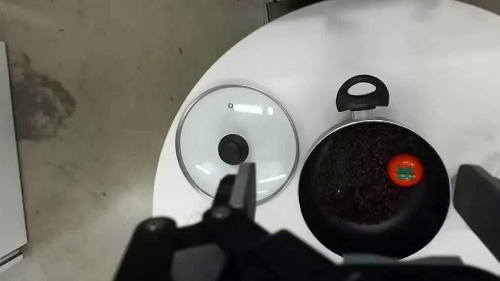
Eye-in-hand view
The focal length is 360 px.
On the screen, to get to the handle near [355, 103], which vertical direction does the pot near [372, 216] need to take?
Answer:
up
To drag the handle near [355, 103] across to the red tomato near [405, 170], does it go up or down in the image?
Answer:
down
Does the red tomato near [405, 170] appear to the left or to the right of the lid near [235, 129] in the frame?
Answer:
right
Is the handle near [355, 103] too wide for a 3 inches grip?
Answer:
no
